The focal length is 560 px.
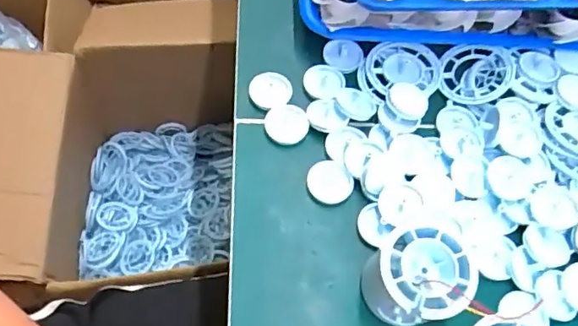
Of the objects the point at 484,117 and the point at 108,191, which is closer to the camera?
the point at 484,117

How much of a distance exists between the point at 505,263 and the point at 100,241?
65.7 centimetres

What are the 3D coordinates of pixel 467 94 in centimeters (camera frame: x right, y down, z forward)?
(13.6, -5.2, 42.4)

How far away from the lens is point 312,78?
42.5cm

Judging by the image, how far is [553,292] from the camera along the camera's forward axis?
0.354 metres

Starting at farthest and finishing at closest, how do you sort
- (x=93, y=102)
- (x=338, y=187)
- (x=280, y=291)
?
1. (x=93, y=102)
2. (x=338, y=187)
3. (x=280, y=291)

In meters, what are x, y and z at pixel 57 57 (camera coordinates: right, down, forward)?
(-0.328, -0.150, 0.789)

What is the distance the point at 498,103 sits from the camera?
1.335 feet

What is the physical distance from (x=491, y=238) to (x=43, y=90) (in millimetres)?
694

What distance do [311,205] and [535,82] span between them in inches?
7.77

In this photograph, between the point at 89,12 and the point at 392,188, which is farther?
the point at 89,12

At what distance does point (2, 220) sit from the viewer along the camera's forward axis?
67.2 centimetres

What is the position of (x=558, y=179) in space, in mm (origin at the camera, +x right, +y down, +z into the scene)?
(191, 12, 393)

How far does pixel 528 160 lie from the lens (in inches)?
15.37

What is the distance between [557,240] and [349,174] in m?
0.143

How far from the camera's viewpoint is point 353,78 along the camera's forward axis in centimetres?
43.5

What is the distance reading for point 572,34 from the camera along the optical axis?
42.0 cm

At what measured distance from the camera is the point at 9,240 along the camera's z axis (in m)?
0.666

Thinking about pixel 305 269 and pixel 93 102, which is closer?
pixel 305 269

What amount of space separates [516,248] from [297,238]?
0.473ft

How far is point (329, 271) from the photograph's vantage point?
0.360 m

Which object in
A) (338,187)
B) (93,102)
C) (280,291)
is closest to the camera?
(280,291)

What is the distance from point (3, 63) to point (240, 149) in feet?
1.825
